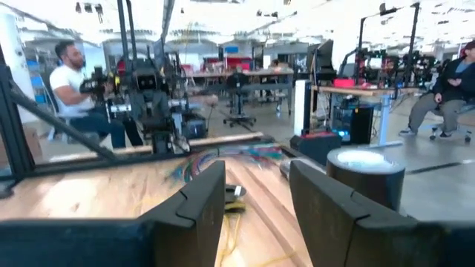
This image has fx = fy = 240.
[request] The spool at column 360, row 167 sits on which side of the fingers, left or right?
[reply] Should be right.
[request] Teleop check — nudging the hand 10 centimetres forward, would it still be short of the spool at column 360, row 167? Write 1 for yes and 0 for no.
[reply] 1
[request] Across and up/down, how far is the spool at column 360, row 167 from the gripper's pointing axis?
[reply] Move 15.6 centimetres right and 10.4 centimetres down.
